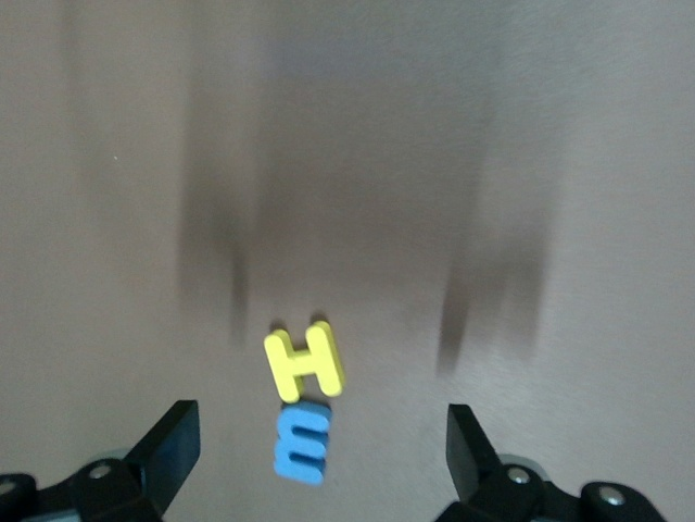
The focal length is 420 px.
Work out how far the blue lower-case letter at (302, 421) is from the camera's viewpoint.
19.1 centimetres
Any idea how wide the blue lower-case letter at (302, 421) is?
2.3 centimetres
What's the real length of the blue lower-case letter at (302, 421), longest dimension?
3.8 centimetres
